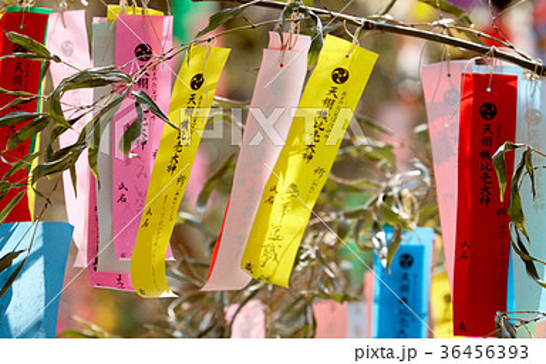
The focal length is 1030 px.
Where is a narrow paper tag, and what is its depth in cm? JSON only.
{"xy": [482, 204], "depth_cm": 99.0}
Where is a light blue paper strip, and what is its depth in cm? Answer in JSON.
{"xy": [30, 282], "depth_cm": 96.3}
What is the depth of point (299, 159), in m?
1.00
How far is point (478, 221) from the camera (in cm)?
98.9
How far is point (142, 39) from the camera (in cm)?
99.1
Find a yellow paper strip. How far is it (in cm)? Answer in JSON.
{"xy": [174, 165], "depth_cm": 97.7}
